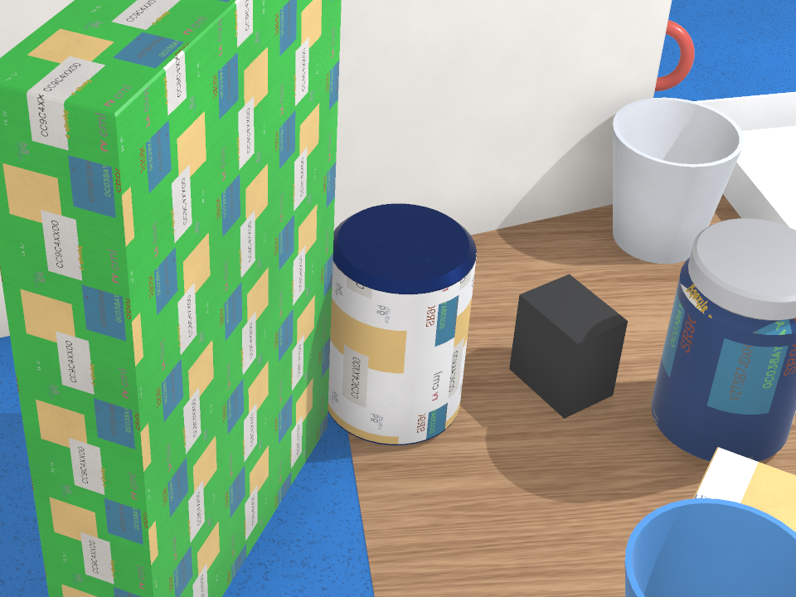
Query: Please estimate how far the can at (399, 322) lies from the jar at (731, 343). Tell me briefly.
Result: The estimated distance from the jar at (731, 343) to the can at (399, 322) is 0.16 m.
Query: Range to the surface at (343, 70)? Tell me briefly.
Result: The surface at (343, 70) has a depth from the camera of 0.79 m.
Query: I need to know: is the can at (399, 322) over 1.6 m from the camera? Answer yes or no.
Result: no
